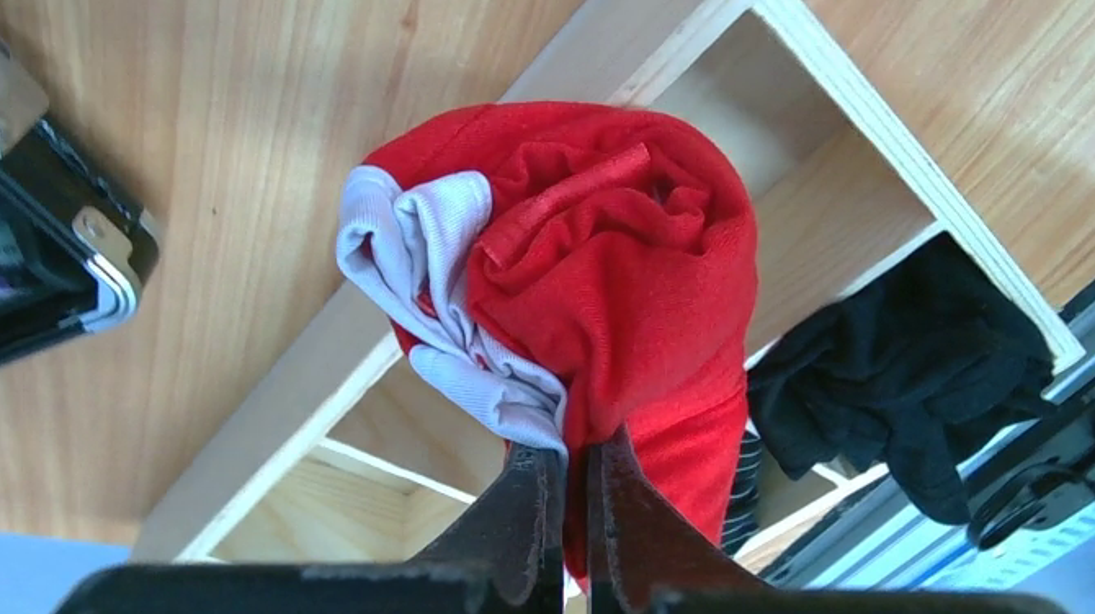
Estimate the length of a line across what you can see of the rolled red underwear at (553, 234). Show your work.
Actual size ≈ 6.3 cm
Edge pixels: (525, 445), (571, 102)
Apparent size = √((571 − 525)² + (445 − 102)²) = 346 px
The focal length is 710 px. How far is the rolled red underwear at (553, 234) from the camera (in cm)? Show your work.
Distance from the camera = focal length × actual size ÷ apparent size = 710 × 6.3 ÷ 346 = 12.9 cm
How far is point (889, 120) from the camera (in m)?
0.142
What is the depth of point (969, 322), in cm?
17.2
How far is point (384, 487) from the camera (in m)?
0.283
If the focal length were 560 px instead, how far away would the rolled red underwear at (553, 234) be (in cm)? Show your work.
Distance from the camera = focal length × actual size ÷ apparent size = 560 × 6.3 ÷ 346 = 10.2 cm
